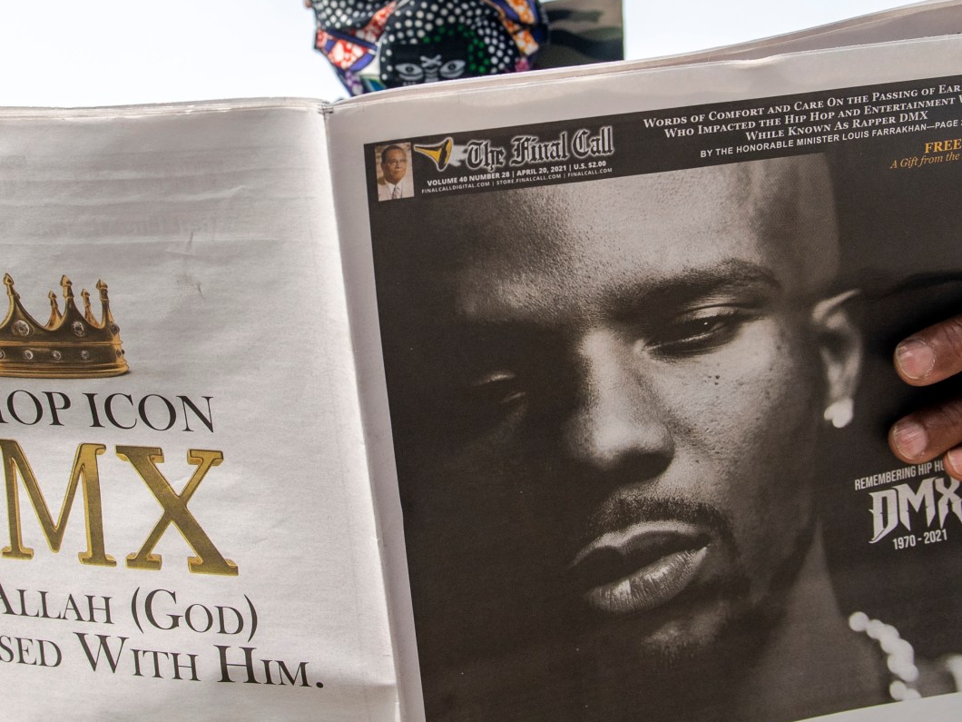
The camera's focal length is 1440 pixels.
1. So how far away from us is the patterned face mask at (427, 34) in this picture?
The depth is 33.8 in.
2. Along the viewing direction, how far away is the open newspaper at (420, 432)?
Somewhere near 21.7 in.
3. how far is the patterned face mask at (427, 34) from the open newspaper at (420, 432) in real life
I get 14.1 in.
